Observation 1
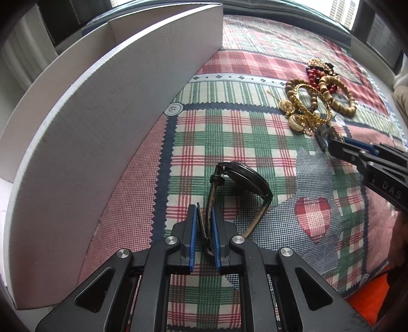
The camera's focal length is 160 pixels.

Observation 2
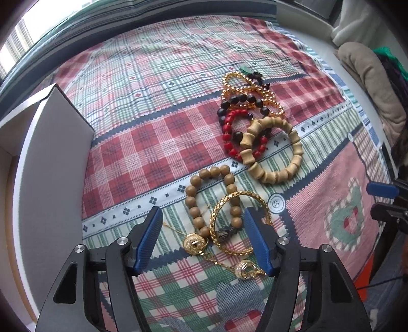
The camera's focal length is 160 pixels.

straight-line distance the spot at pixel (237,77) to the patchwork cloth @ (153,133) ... 15.9 centimetres
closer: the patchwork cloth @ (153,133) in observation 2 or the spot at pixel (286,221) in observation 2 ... The spot at pixel (286,221) in observation 2
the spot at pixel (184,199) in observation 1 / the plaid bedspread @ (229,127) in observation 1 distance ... 8.5 centimetres
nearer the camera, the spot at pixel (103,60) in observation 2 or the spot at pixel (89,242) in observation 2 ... The spot at pixel (89,242) in observation 2
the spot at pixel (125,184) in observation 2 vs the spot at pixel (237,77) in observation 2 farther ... The spot at pixel (237,77) in observation 2
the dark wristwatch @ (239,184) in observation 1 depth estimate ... 12.2 centimetres
